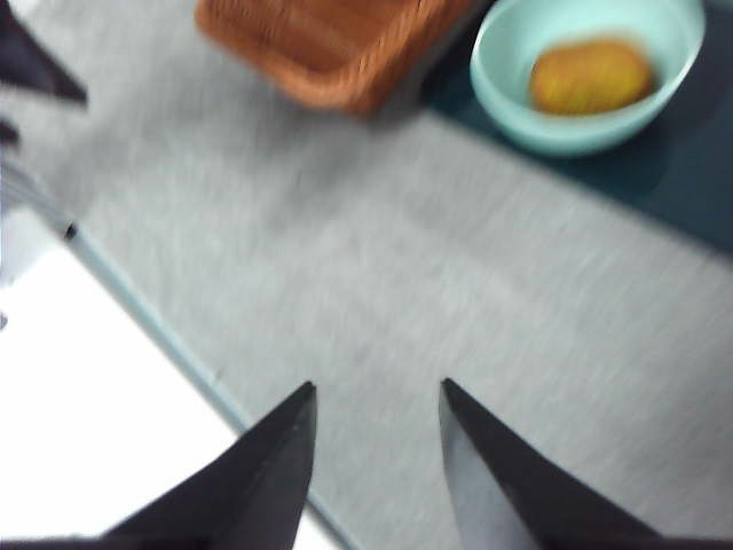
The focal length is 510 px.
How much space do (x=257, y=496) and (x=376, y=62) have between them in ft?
1.013

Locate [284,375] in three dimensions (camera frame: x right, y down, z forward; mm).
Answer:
(-60, 67, 339)

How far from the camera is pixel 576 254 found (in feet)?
1.010

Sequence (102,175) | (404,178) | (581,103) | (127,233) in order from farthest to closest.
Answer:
(102,175)
(127,233)
(404,178)
(581,103)

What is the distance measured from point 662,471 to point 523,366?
0.270ft

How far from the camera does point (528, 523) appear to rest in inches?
2.70

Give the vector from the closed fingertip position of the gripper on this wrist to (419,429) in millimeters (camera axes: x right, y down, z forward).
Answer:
(25, 61, 177)

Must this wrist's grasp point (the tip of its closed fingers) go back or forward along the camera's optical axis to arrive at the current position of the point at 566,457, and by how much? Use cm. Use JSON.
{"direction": "forward", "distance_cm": 14.8}

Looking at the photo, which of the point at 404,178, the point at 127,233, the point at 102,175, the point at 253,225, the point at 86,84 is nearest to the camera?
the point at 404,178

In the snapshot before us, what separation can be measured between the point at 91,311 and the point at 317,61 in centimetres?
27.0

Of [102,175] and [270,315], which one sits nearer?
[270,315]

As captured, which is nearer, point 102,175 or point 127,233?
point 127,233

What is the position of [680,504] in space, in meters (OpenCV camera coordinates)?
(0.146, 0.111, 0.248)

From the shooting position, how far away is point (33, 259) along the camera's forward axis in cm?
45.4

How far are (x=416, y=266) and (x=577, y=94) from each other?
0.454ft

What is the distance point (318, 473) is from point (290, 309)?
0.108 meters

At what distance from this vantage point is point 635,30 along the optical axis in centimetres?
31.9

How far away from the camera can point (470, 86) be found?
37.5 cm

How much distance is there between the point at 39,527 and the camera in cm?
35.6

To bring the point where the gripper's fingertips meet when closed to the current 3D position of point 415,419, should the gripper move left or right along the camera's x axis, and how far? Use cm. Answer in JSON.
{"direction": "right", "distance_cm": 2.2}

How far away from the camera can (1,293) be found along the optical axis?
452mm

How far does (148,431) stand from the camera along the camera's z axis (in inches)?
14.01

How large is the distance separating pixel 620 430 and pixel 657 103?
170 millimetres

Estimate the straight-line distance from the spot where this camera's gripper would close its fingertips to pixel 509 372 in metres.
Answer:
0.190

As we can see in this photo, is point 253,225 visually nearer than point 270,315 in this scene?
No

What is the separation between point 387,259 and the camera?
0.346 meters

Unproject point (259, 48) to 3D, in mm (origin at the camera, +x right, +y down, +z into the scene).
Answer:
(-83, -161, 371)
